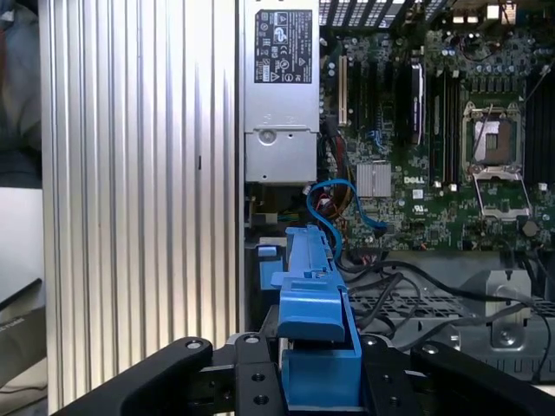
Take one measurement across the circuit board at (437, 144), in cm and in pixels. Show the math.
Physical size ≈ 27.9 cm
Opposite edges: (437, 31), (437, 248)
Size in the image = 248 − 31 = 217 px
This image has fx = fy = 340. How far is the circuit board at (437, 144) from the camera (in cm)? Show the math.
Depth = focal length × physical size ÷ size in the image = 340 × 27.9 ÷ 217 = 43.7 cm
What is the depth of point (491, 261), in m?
0.463
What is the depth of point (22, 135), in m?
0.646
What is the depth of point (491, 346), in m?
0.373
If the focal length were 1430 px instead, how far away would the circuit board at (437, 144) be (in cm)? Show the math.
Depth = focal length × physical size ÷ size in the image = 1430 × 27.9 ÷ 217 = 183.9 cm
